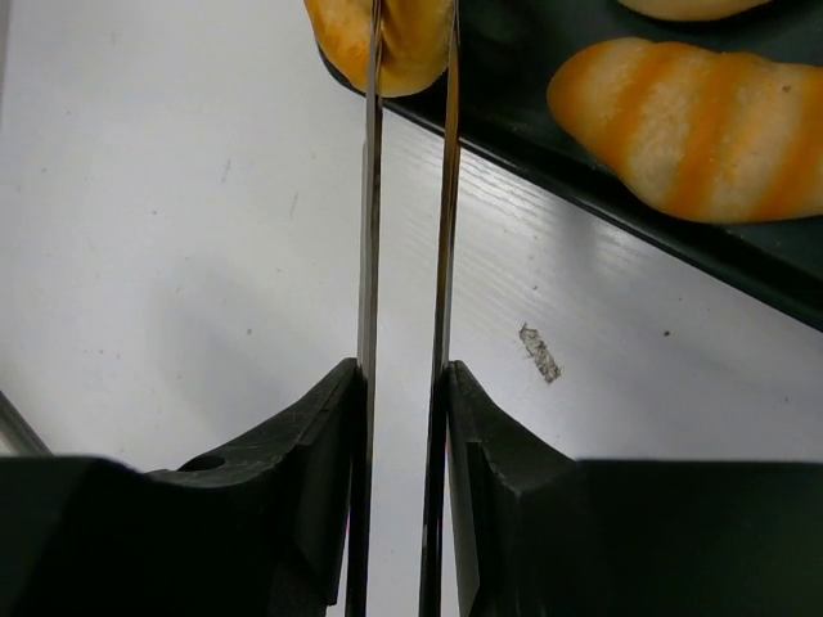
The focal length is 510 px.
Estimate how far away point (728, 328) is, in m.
0.21
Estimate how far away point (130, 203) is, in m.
0.40
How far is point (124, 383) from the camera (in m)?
0.44
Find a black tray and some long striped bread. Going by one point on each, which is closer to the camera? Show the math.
Black tray: pixel (516, 41), depth ≈ 23.4 cm
Long striped bread: pixel (713, 135), depth ≈ 17.1 cm
Comparison: 17.1 < 23.4
Closer to the camera: long striped bread
